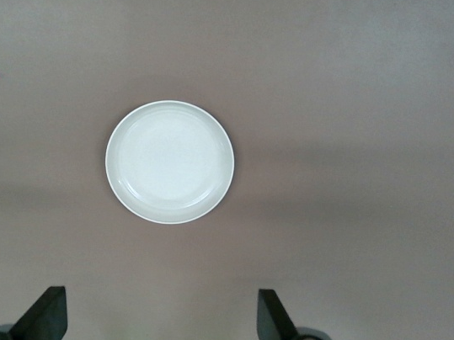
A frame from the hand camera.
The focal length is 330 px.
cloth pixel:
no cloth visible
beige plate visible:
yes
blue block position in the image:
not found
